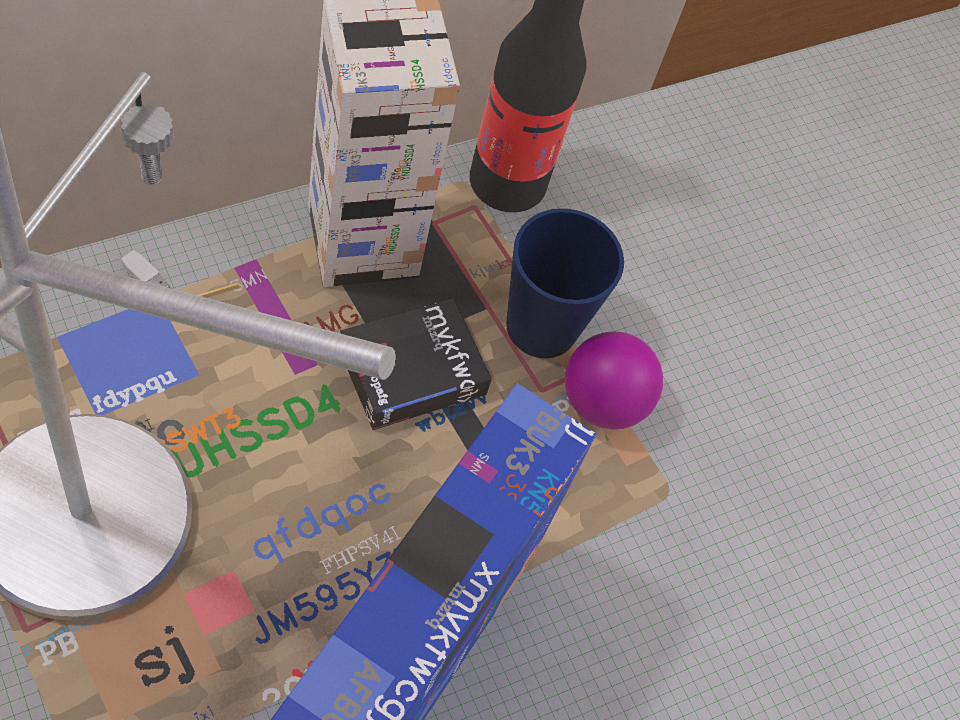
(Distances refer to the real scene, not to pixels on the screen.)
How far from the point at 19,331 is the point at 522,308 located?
14.10 inches

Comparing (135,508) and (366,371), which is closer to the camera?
(366,371)

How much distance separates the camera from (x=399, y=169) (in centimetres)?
87.9

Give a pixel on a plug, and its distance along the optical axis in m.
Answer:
[142,269], 0.964 m

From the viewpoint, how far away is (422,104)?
2.706 ft

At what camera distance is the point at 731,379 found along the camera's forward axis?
39.46 inches

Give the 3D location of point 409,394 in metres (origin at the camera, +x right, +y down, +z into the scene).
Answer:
(-0.047, 0.023, 0.929)

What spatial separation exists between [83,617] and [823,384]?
1.756 ft

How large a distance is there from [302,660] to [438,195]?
0.366 m

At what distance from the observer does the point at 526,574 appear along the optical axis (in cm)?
90.8

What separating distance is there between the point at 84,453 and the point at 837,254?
574 mm

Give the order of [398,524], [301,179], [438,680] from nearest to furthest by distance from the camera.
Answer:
[438,680] → [398,524] → [301,179]

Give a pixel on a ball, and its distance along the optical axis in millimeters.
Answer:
(614, 380), 915 millimeters

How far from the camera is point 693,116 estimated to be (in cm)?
111.4

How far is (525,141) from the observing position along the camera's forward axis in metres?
0.967

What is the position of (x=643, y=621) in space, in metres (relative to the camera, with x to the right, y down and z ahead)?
(0.106, 0.170, 0.904)

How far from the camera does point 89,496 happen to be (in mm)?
873

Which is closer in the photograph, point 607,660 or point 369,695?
point 369,695

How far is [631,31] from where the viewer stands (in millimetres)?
1701
